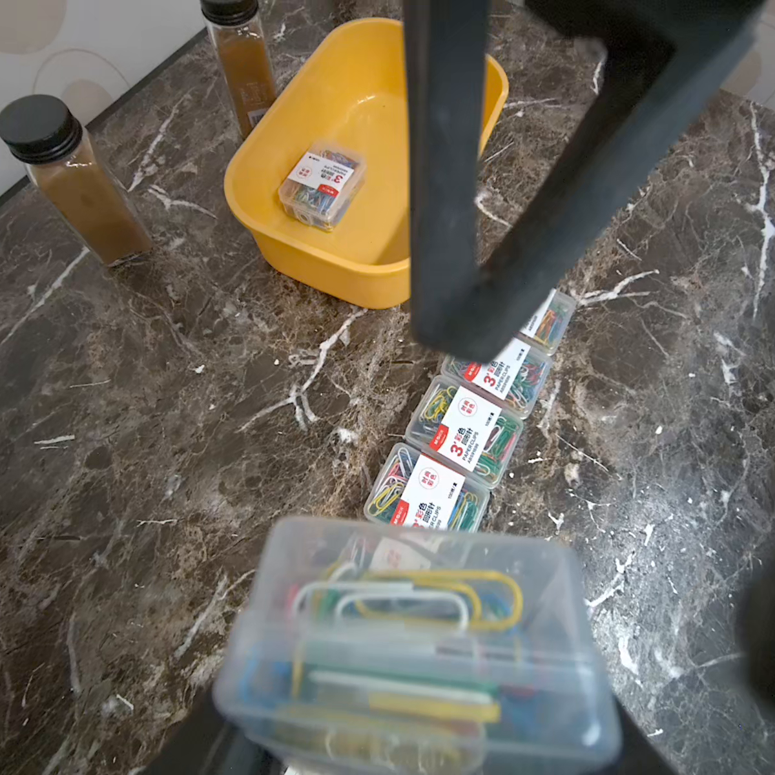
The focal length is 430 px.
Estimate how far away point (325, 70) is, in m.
0.379
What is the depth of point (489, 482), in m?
0.282
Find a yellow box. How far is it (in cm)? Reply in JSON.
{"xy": [342, 101], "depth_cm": 41.4}
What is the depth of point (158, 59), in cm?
47.8
